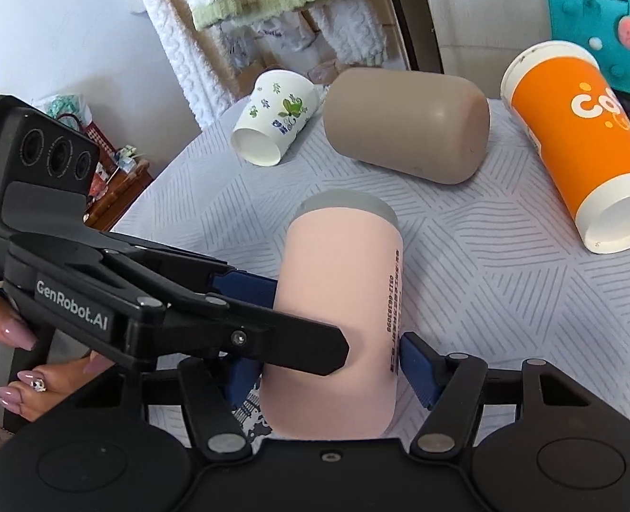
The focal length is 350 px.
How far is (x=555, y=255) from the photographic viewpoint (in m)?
0.174

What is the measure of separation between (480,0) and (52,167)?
90.7 cm

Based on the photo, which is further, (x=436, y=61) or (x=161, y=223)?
(x=436, y=61)

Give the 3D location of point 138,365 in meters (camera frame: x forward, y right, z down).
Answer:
(0.082, -0.047, 0.028)

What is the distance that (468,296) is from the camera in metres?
0.181

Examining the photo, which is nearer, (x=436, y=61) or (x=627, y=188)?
(x=627, y=188)

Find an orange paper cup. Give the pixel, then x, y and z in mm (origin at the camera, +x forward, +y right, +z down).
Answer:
[587,158], at (144, 146, -53)

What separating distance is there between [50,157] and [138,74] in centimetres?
132.4

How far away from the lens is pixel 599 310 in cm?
14.5

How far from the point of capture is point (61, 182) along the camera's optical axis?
0.154 meters

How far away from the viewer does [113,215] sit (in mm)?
944

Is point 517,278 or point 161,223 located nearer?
point 517,278

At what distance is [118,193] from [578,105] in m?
1.100

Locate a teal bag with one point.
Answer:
(621, 34)

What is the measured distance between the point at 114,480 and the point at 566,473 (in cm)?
7.3

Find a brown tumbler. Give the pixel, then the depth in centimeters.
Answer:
(407, 130), 21.0 centimeters

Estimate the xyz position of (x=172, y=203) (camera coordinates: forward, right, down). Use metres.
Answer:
(0.358, -0.153, -0.056)

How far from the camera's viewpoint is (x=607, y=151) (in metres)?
0.133

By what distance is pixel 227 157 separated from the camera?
1.217ft

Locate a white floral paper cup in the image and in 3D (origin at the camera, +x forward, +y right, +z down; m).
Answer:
(274, 125), at (0.297, -0.037, -0.115)

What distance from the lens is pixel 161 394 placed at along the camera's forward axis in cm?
8.6
